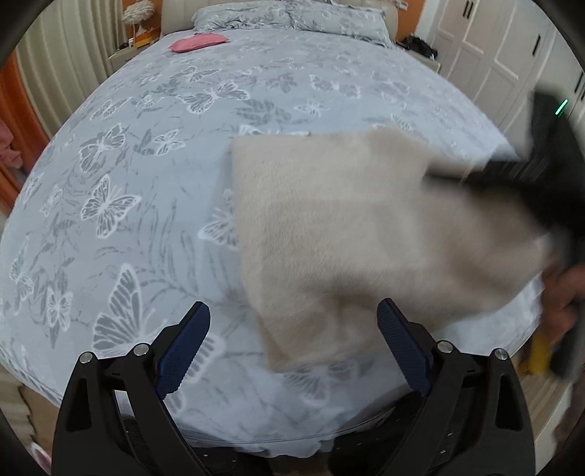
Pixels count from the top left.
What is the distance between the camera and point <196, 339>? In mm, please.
I'd estimate 94 millimetres.

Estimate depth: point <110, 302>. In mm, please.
Its depth is about 182 millimetres.

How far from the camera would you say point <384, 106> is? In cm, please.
Looks like 43.3 centimetres.

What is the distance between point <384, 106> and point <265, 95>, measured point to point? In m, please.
roughly 0.276 metres

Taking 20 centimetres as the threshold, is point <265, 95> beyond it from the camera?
yes

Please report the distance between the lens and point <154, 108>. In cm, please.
36.3 centimetres from the camera.

